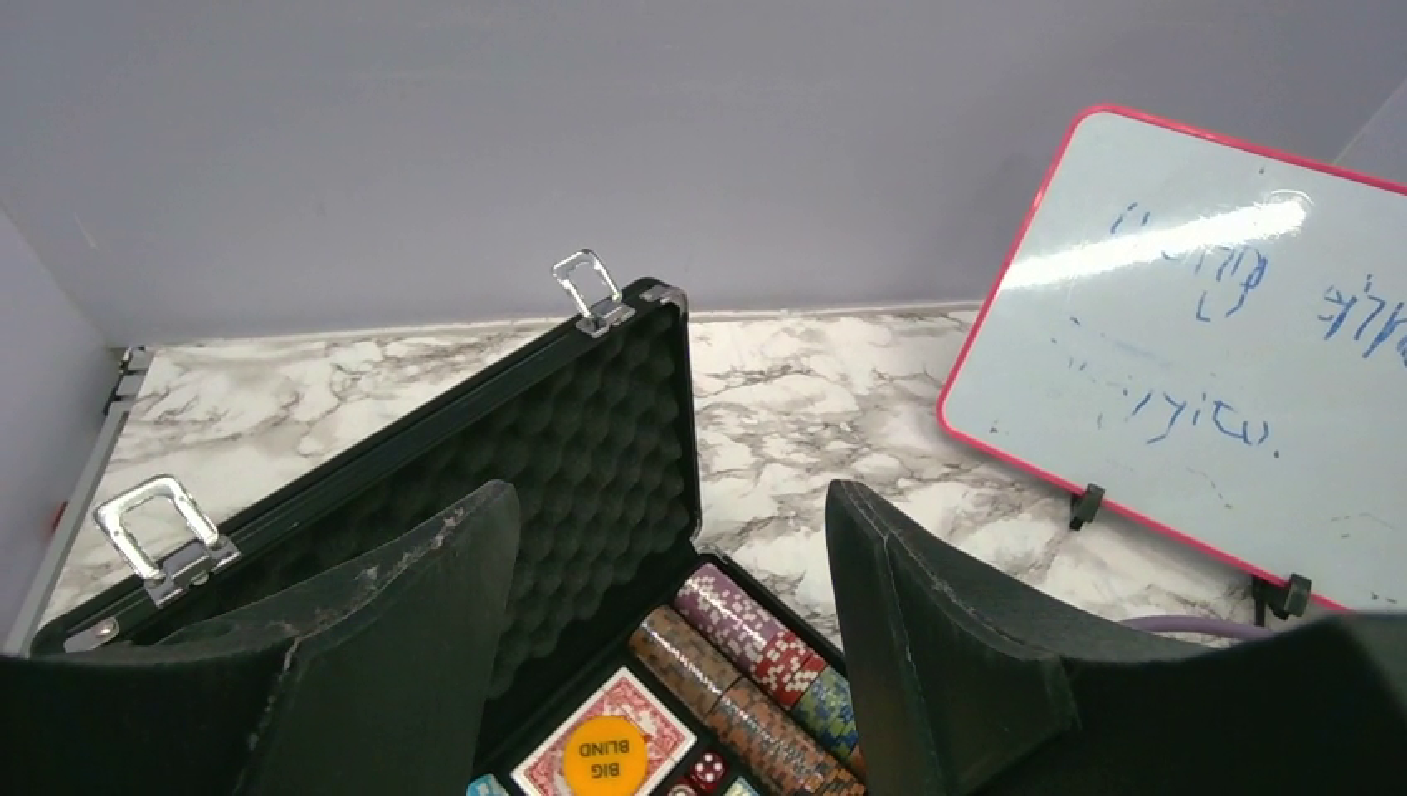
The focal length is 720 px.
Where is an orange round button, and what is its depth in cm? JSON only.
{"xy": [603, 763], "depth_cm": 41.2}
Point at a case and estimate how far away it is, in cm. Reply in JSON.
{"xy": [569, 423], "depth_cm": 37.6}
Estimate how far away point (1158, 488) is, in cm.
57.4
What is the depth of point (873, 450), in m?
0.63
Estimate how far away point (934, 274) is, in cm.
75.8
